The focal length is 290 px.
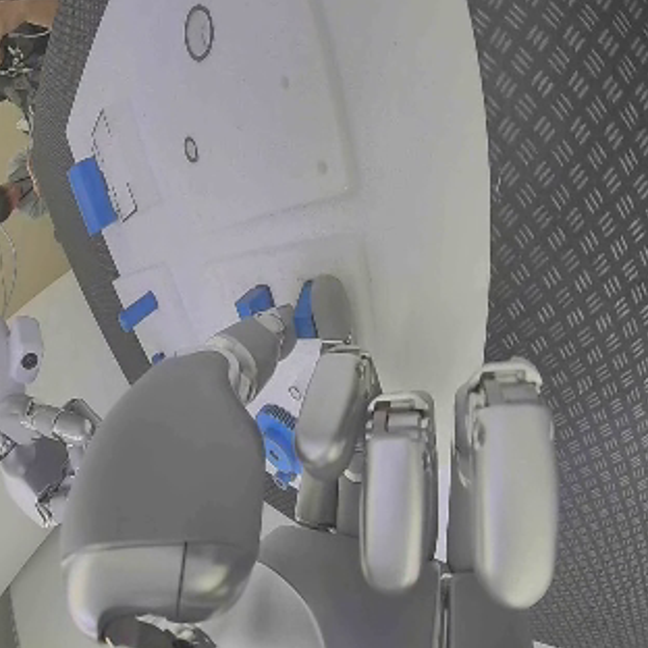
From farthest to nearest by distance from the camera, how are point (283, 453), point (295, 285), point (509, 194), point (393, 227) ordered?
point (283, 453) > point (295, 285) > point (393, 227) > point (509, 194)

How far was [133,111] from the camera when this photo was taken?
0.153 meters

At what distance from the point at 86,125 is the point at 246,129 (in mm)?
235

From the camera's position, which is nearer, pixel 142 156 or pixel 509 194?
pixel 509 194

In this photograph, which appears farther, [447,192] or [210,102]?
[210,102]

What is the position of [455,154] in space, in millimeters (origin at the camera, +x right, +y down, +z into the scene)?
(47, -49, 90)

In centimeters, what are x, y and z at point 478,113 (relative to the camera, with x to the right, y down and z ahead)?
(5.3, -5.8, 8.1)

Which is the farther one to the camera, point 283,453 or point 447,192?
point 283,453

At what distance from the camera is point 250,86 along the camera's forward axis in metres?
0.111

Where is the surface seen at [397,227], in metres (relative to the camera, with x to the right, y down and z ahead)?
(0.030, -0.031, 0.112)

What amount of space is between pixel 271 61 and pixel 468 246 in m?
0.099

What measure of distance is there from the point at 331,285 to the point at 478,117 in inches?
3.24

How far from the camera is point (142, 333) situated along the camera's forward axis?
0.956ft

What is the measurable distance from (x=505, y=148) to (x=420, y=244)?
4.4cm

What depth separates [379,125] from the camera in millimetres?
98

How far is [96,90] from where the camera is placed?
172 mm

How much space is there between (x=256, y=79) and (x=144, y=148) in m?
0.114

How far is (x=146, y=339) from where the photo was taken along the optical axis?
0.963 ft

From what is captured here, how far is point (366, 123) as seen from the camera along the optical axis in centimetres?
10.0

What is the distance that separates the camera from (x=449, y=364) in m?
0.126

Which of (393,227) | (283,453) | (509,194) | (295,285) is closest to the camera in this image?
(509,194)

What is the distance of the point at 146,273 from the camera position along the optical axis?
228 mm

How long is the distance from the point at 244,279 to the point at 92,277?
0.424 m
